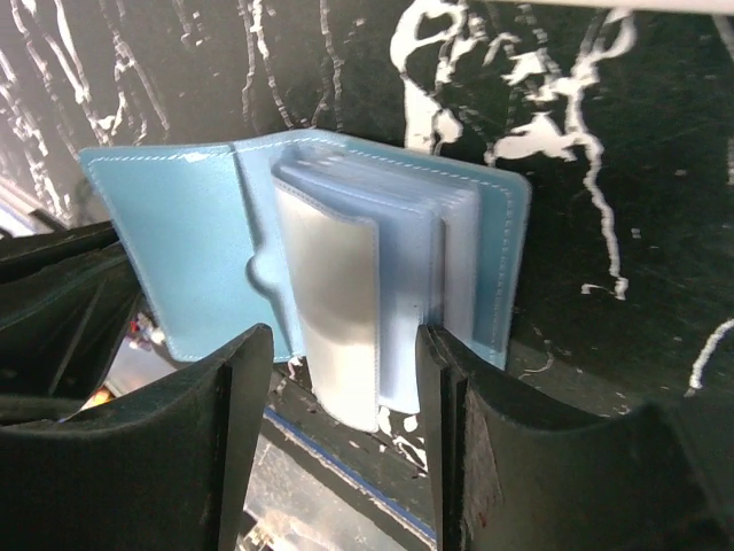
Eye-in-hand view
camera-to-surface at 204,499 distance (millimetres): 82
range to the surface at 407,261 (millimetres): 125
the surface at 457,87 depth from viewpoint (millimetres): 113
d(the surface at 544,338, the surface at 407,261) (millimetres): 52
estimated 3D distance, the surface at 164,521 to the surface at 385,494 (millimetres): 255
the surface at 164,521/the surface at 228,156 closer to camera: surface at 164,521
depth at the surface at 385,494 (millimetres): 297
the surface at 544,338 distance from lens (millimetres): 141
